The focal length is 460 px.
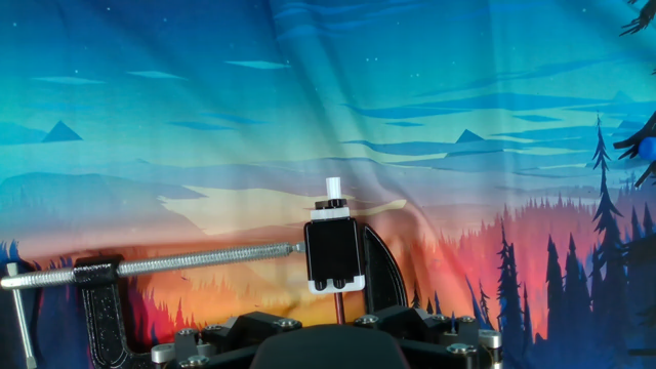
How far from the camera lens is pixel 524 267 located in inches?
17.82

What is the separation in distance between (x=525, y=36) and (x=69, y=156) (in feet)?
1.480

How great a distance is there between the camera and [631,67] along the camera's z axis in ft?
1.480

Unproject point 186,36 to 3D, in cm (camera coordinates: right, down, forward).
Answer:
(-13.9, -14.7, 44.1)

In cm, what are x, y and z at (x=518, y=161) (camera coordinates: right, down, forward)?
(18.0, -2.9, 45.1)

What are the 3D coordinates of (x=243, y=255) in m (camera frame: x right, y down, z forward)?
(-0.082, 0.060, 0.428)

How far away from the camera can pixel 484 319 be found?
45.0cm

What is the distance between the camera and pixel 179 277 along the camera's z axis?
1.460ft

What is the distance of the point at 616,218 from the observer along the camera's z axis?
1.494ft

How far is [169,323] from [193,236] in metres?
0.086

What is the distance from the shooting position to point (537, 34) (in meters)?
0.448

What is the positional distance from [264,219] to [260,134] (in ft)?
0.268

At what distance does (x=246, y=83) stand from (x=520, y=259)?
315mm

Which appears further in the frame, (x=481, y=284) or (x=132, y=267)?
(x=481, y=284)

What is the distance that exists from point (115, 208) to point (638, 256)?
51.0cm

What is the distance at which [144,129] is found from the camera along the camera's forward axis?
0.442 metres

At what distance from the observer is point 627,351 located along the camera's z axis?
457mm

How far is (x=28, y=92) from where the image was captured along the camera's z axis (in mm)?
440

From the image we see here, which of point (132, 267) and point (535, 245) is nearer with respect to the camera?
point (132, 267)

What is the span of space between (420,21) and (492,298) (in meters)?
0.277
